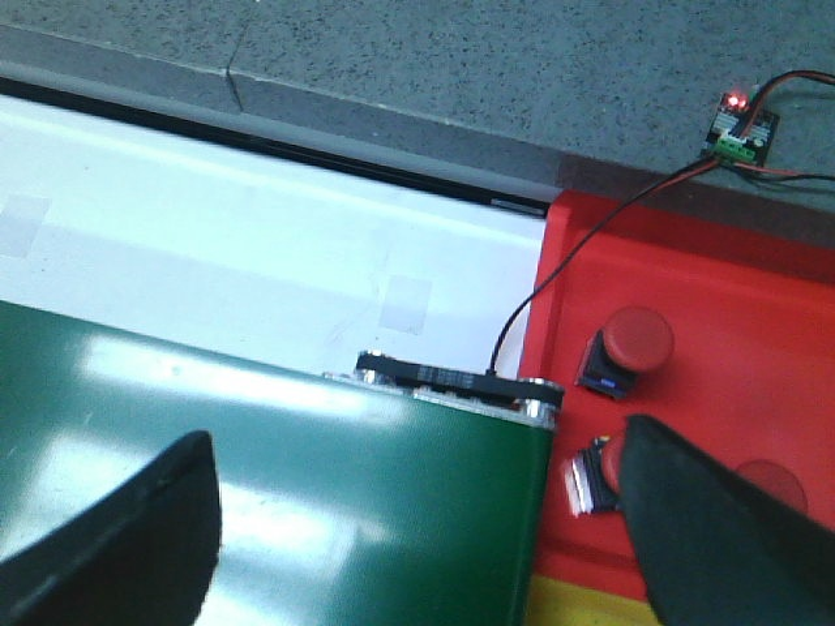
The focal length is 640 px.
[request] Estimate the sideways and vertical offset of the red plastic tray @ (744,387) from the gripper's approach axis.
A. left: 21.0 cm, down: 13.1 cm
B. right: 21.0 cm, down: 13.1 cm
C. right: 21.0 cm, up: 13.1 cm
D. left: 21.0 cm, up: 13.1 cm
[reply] B
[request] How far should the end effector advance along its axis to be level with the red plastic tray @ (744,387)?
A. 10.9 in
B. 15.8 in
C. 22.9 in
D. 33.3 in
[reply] A
